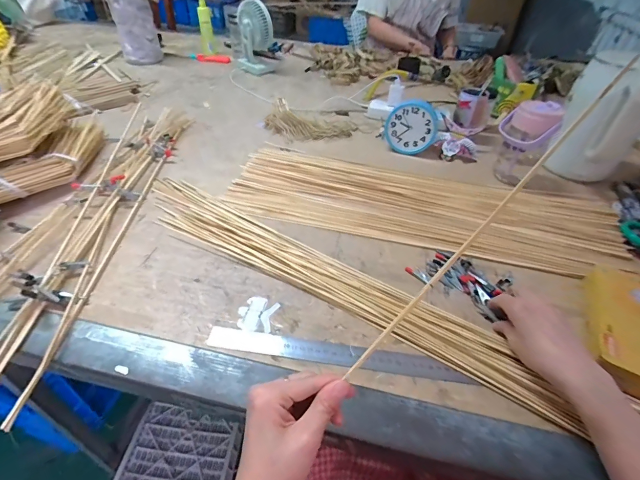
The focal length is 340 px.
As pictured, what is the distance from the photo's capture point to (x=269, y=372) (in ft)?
1.337

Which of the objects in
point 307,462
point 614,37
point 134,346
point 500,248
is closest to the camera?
point 307,462

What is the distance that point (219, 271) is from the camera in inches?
20.51

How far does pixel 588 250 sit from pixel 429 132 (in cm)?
38.4

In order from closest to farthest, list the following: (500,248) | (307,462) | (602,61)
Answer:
1. (307,462)
2. (500,248)
3. (602,61)

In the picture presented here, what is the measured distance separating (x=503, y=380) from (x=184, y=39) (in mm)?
1671

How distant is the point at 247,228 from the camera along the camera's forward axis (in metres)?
0.588

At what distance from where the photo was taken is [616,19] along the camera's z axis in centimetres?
169.2

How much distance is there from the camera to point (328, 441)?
0.379 metres

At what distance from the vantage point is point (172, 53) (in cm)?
135.9

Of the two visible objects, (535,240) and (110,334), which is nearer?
(110,334)

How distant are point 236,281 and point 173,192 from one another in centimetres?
26.8

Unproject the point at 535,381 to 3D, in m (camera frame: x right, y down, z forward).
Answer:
(0.248, 0.162, 0.405)

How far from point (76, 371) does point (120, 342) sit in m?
0.054

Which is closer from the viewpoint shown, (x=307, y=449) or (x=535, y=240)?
(x=307, y=449)

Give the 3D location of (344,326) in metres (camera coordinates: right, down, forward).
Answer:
(0.032, 0.116, 0.466)

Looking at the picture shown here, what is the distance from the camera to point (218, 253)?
0.547 meters

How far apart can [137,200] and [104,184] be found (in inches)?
2.87

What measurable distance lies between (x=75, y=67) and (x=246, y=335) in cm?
125.4

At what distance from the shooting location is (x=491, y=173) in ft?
2.482

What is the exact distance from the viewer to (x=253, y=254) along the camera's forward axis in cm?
54.4

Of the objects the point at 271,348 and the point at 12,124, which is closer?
the point at 271,348

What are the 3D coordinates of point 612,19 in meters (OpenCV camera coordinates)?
(1.478, -1.121, 1.723)
